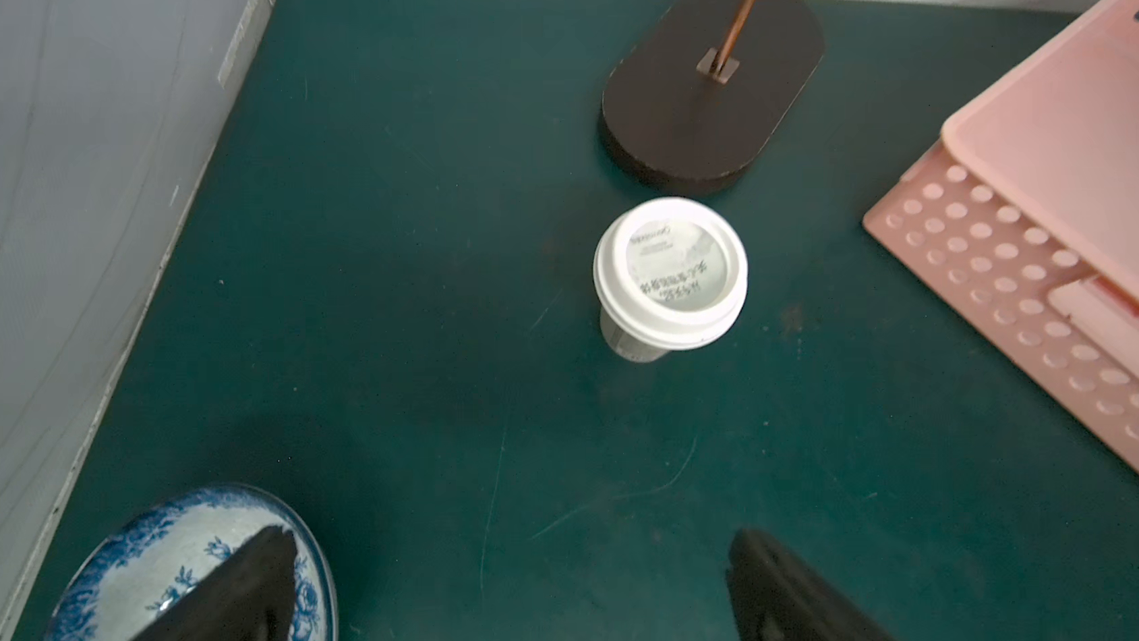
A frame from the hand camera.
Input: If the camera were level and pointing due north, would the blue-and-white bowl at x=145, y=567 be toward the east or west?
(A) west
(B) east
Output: A
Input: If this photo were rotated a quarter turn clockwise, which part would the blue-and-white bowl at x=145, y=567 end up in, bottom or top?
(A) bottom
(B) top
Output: B
